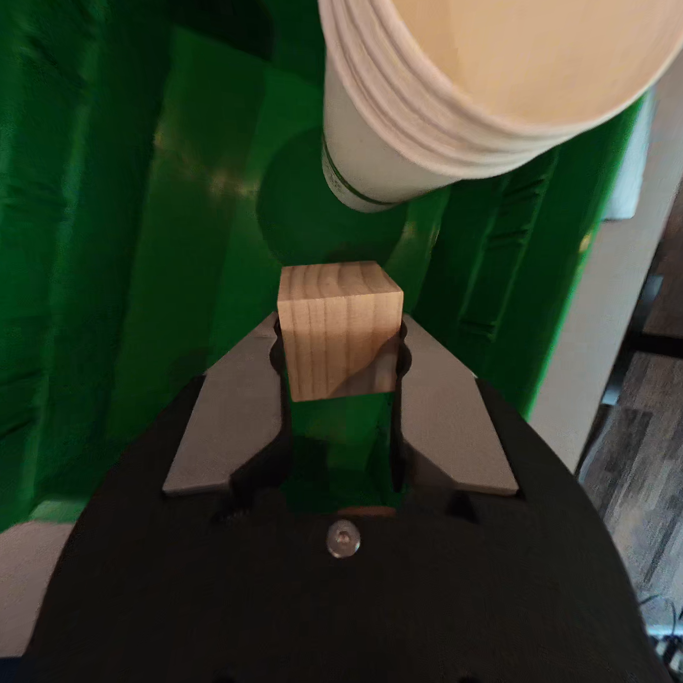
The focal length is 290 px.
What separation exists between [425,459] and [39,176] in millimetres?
163

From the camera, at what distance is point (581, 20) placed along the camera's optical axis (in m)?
0.073

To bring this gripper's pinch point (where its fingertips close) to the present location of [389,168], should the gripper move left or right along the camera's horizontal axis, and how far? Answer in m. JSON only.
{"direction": "right", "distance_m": 0.018}

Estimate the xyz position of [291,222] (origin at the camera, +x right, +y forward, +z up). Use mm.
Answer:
(-32, 184, 76)

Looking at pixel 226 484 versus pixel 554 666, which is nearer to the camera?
pixel 554 666

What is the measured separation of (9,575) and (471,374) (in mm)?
320

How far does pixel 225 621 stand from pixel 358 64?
11.4 cm

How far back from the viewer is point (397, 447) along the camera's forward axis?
75 millimetres

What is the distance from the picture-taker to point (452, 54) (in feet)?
0.233

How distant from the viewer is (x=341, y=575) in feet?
0.149

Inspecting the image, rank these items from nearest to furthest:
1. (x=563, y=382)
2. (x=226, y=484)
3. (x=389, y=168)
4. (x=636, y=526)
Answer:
(x=226, y=484), (x=389, y=168), (x=563, y=382), (x=636, y=526)

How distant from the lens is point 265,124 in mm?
171

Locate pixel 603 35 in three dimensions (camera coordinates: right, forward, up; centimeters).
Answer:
(6.6, 7.2, 7.7)

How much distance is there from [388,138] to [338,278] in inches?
2.26

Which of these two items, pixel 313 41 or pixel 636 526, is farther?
pixel 636 526

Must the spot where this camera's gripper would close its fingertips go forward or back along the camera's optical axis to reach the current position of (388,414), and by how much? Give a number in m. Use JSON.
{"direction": "forward", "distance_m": 0.059}

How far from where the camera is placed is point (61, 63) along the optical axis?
0.338 feet

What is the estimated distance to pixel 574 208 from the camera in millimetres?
116

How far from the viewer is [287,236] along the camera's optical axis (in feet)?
0.606

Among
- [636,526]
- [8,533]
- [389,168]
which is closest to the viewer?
[389,168]

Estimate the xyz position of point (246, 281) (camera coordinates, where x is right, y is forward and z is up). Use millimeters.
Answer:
(-61, 185, 39)

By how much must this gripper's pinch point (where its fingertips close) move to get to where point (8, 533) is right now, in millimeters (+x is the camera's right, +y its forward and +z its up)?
(-218, 35, -140)

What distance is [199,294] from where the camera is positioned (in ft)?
0.594

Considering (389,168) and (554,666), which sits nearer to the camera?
(554,666)

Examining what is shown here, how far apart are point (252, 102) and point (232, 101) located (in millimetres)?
11

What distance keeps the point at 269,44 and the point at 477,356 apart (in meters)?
0.210

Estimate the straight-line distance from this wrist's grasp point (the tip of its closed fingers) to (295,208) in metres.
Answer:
0.082
